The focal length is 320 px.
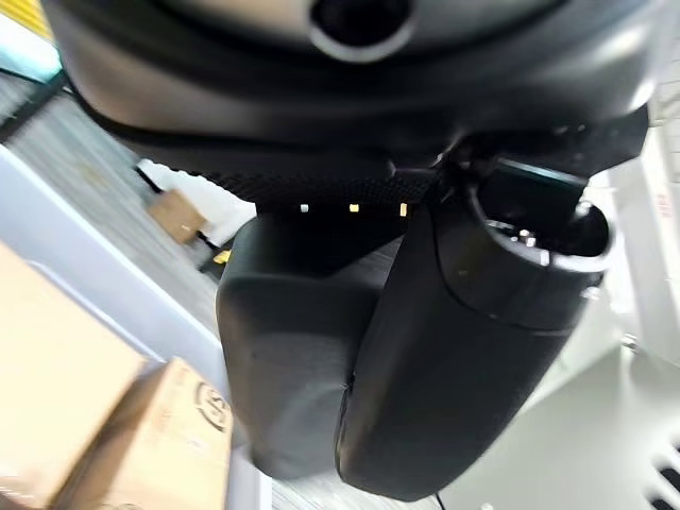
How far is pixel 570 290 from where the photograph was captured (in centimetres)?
6.5

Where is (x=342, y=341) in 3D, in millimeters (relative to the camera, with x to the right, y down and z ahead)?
(-4, 22, 94)

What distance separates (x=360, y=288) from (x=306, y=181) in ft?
0.10

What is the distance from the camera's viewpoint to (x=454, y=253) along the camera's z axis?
64 millimetres

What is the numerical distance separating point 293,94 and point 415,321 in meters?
0.05

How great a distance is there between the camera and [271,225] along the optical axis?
0.10 metres

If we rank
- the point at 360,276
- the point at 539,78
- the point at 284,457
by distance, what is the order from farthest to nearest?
the point at 284,457 > the point at 360,276 > the point at 539,78

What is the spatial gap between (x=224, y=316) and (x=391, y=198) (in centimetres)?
6.0

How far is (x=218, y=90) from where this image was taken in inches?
1.89

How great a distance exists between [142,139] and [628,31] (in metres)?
0.08

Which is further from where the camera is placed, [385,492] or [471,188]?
[385,492]

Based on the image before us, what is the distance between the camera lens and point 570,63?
4.5 centimetres

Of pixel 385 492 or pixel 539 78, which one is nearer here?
pixel 539 78

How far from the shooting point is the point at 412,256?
0.241ft

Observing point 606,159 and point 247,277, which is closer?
point 606,159

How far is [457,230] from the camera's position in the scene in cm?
6.3

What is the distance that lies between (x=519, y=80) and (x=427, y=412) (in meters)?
0.07

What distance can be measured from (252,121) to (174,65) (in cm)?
1.2

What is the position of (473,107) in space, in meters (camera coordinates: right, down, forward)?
(0.018, -0.025, 0.050)

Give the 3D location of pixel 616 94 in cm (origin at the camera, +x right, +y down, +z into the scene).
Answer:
(4.0, -2.7, 4.9)

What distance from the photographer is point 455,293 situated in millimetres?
66

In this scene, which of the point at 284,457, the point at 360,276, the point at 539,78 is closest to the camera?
the point at 539,78

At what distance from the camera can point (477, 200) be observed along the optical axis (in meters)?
0.06
